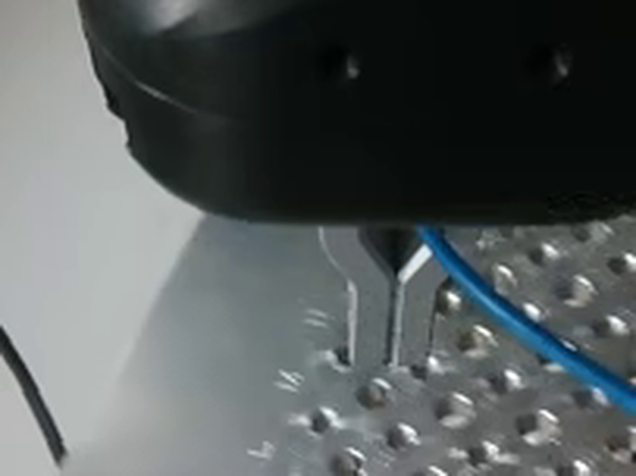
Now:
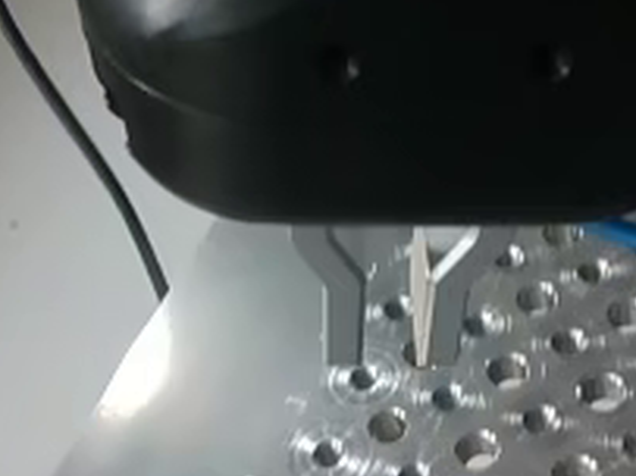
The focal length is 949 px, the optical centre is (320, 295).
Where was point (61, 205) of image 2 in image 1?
out of view
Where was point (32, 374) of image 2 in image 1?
out of view
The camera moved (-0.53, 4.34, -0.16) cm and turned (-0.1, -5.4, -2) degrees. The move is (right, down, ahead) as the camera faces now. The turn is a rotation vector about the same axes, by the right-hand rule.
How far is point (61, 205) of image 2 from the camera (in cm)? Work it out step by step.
Same point in image 1: out of view, so can't triangulate
Depth ~ 139.0 cm
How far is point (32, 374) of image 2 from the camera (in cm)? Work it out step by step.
Same point in image 1: out of view, so can't triangulate
Depth ~ 119.4 cm
